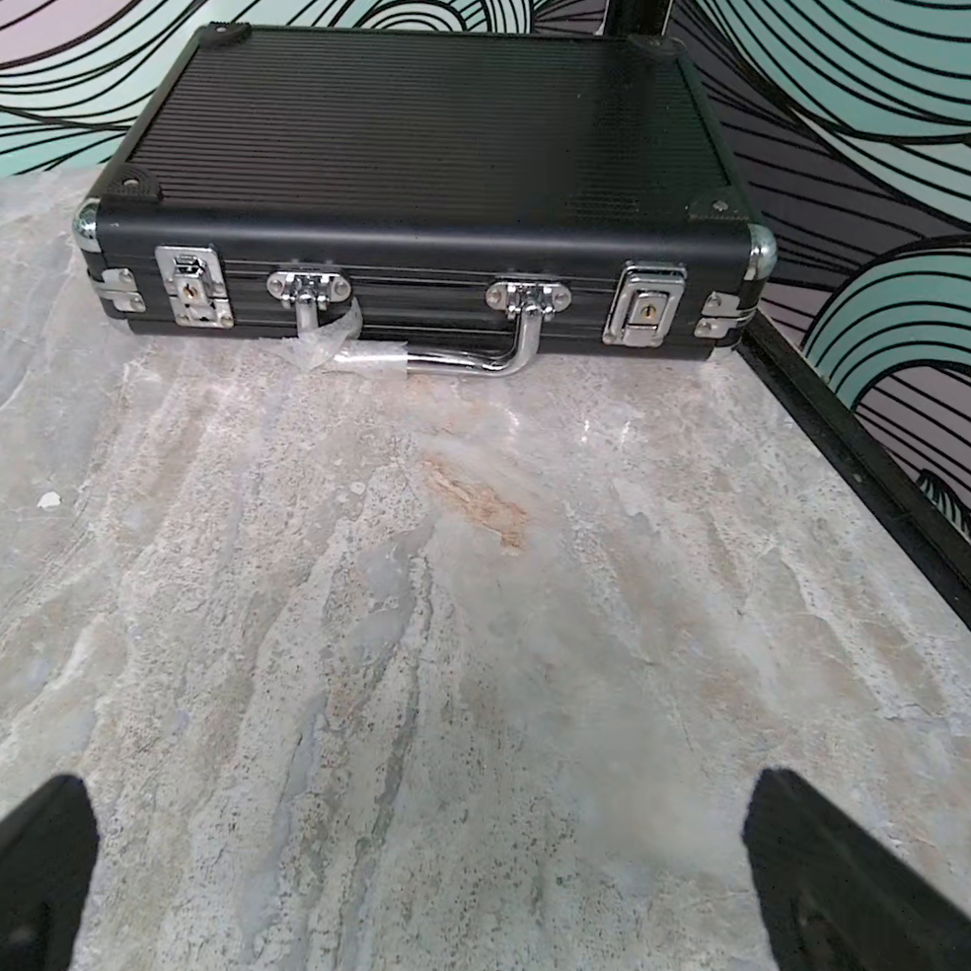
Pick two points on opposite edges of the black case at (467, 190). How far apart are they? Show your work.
True size ≈ 29.0 cm
Endpoints: (97, 178), (749, 200)
Size in the image = √((749 - 97)² + (200 - 178)²) = 652 px
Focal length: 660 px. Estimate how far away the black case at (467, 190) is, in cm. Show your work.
Depth = focal length × true size / size in the image = 660 × 29.0 / 652 = 29.4 cm
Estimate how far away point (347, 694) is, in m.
0.220
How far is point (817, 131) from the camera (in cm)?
36.3
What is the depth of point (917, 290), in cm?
32.4
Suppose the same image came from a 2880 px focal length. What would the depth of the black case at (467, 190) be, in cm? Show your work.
Depth = focal length × true size / size in the image = 2880 × 29.0 / 652 = 128.1 cm
